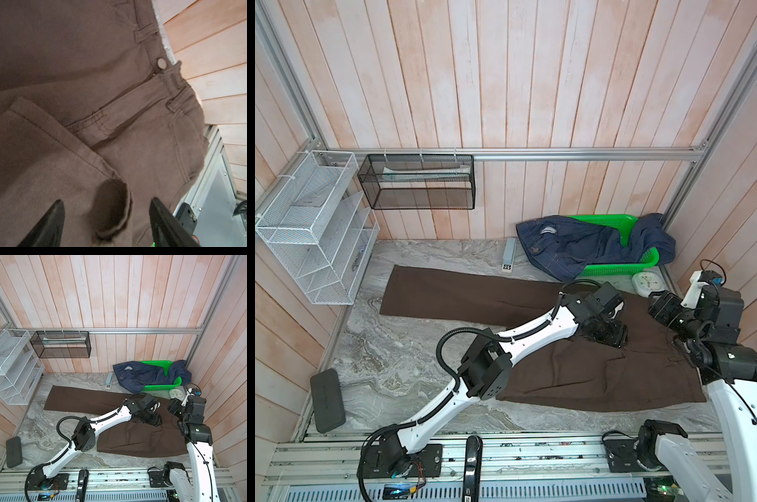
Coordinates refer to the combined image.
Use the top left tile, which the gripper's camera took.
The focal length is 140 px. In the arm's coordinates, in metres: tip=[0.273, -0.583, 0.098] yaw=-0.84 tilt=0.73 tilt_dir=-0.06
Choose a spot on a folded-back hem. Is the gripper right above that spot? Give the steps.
Folded-back hem: pixel (63, 145)
Where the gripper would land: (75, 181)
Error right in the picture: about -0.013 m
Error up in the picture: about 0.035 m
Picture right, in the arm's axes = (cos(yaw), sin(yaw)) = (cos(-0.84), sin(-0.84)) = (0.667, -0.745)
Picture up, in the arm's axes = (-sin(yaw), cos(yaw)) = (0.745, 0.667)
Move = error right * picture right + error up * picture up = -0.013 * (0.667, -0.745) + 0.035 * (0.745, 0.667) = (0.017, 0.033) m
New position = tip + move = (0.273, -0.583) + (0.017, 0.033) = (0.290, -0.550) m
Length of the move = sqrt(0.017^2 + 0.033^2) = 0.037 m
Lined up (within 0.02 m)? 0.037 >= 0.02, so no
